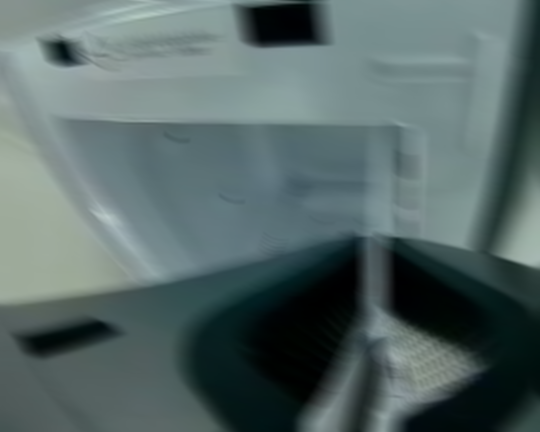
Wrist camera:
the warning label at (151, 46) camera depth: 8.3 centimetres
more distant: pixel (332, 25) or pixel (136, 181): Pixel (136, 181)
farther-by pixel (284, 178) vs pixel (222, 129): 13.0 centimetres
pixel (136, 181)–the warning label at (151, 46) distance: 13.2 centimetres
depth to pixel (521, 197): 8.8 centimetres
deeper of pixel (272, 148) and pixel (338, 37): Pixel (272, 148)
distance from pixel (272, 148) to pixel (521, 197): 35.0 centimetres
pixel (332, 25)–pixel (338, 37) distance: 0.3 centimetres
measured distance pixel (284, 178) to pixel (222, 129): 15.6 centimetres
